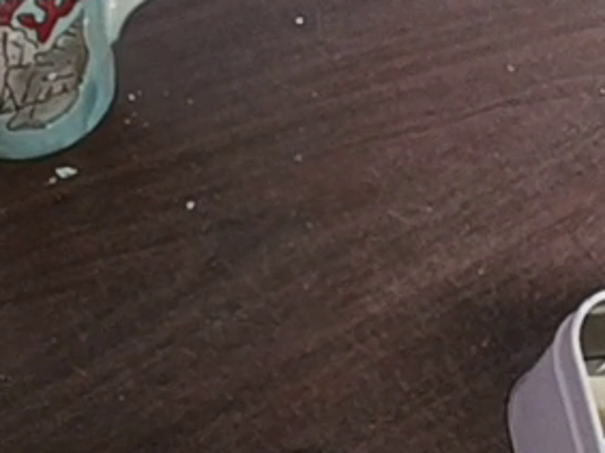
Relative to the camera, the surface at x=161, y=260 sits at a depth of 26.2 cm.
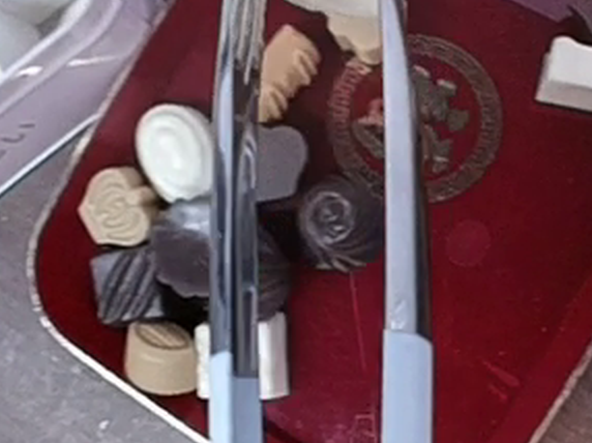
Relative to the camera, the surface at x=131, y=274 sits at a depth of 21.6 cm.
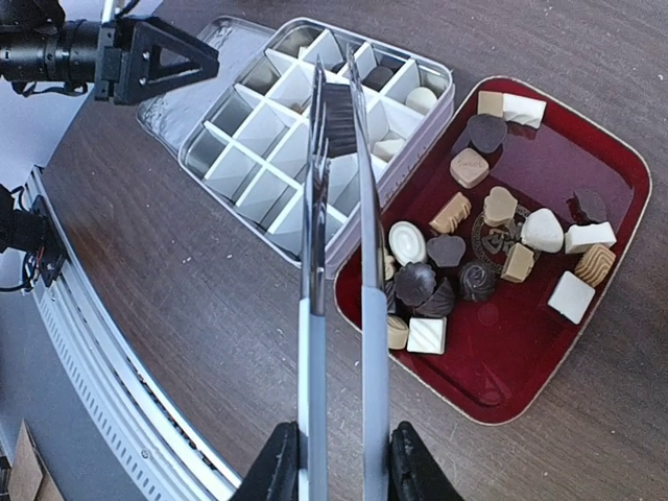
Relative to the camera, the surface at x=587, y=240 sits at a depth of 20.4 cm.
